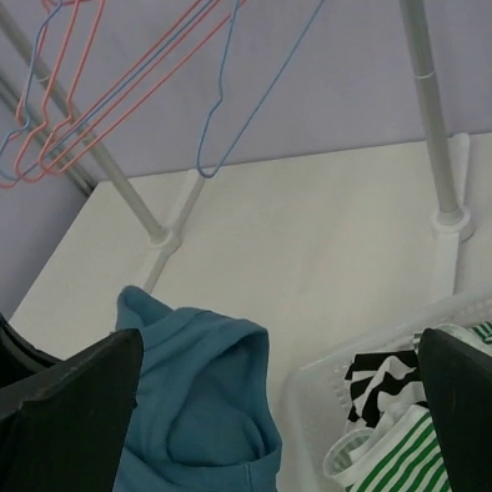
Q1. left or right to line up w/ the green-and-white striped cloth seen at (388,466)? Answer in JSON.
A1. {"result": "right"}

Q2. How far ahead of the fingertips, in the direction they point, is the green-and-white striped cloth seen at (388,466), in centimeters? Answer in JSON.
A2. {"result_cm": 5.3}

